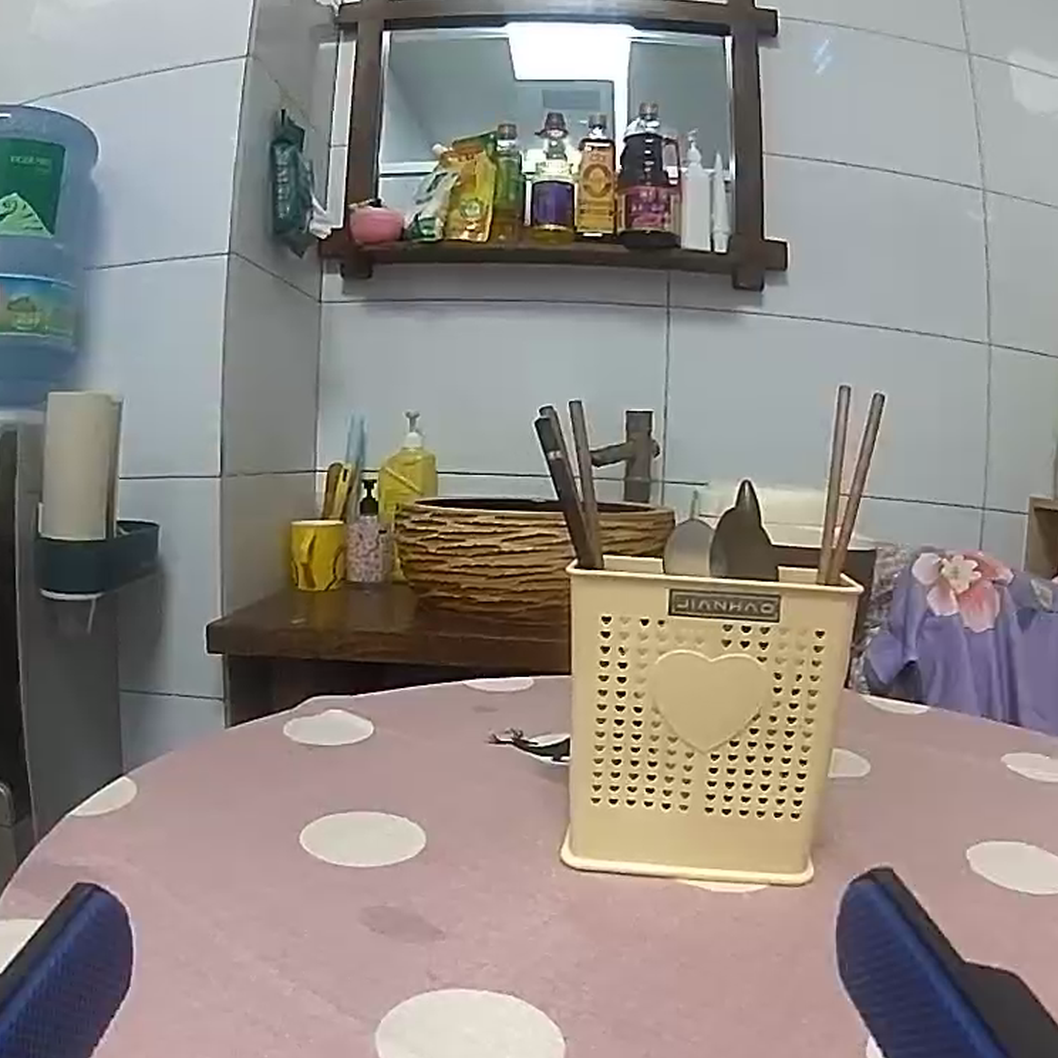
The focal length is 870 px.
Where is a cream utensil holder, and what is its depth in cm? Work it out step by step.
Position in the image: (708, 688)
Opposite edges: (572, 713), (834, 729)
Size in the image = sqrt((834 - 572)^2 + (729 - 713)^2) = 262 px
Physical size ≈ 13.1 cm
Depth = focal length * physical size / size in the image = 870 * 13.1 / 262 = 43.5 cm
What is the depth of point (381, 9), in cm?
127.8
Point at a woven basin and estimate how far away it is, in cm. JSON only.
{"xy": [487, 555], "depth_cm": 105.8}
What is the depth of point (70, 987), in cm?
8.9
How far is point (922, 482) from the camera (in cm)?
138.6
